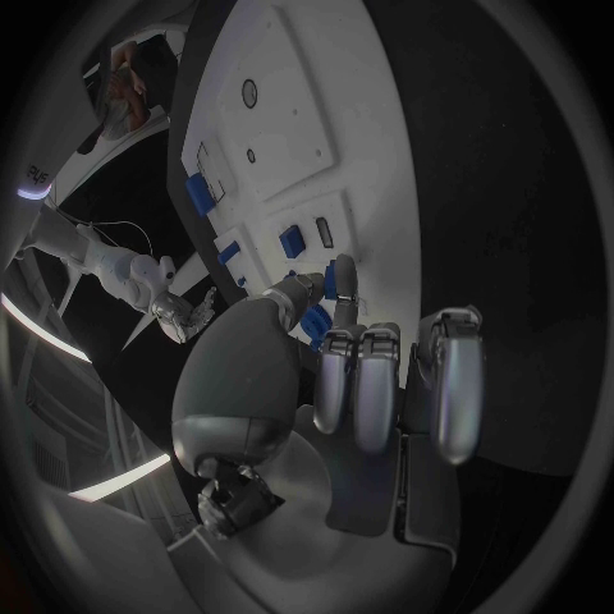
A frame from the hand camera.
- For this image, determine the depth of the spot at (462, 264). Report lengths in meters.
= 0.093
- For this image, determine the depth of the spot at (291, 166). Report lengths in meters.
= 0.127
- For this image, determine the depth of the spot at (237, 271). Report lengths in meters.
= 0.342
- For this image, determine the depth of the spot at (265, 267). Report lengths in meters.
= 0.279
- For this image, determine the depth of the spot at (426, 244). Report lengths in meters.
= 0.106
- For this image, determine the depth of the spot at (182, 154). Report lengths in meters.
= 0.247
